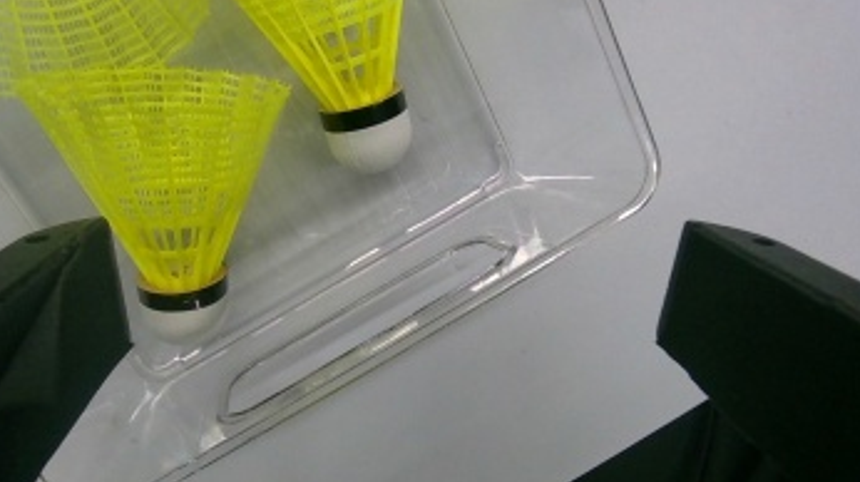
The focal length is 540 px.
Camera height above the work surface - 186 millimetres
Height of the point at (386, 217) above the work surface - 0 millimetres
